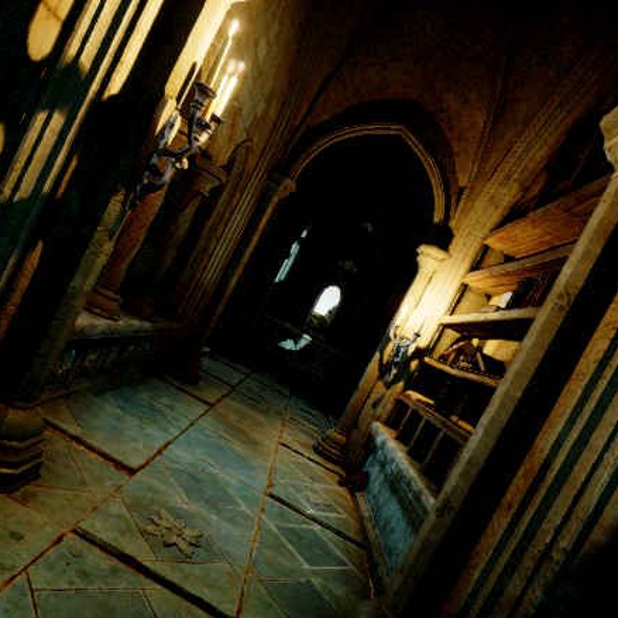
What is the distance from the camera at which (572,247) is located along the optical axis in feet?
11.9

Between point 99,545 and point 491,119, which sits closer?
point 99,545

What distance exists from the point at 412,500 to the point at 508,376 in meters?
1.65

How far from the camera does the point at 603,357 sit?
2.14 m

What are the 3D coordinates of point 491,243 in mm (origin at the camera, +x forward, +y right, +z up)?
(5952, 2211, 795)

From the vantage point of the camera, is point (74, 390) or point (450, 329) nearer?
point (74, 390)

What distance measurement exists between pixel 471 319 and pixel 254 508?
2884 mm

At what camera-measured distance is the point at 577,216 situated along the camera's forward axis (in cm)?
435

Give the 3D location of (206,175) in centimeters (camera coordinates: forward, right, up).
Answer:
(483, -113, 143)

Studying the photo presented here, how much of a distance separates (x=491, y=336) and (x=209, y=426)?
328cm

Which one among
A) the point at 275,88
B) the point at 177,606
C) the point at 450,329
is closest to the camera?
the point at 177,606

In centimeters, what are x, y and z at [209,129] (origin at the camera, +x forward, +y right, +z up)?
(262, -59, 104)

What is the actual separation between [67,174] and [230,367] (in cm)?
761

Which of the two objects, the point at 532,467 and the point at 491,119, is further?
the point at 491,119

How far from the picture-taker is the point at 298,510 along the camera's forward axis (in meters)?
4.05

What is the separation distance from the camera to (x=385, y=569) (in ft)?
12.1

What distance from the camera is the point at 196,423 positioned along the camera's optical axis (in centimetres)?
492

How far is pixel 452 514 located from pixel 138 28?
2.85 m

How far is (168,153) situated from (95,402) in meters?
2.55

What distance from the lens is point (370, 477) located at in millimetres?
5470

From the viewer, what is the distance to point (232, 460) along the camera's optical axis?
4418mm

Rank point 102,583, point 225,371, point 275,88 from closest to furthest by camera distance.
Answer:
point 102,583, point 275,88, point 225,371

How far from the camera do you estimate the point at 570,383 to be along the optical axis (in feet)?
7.51
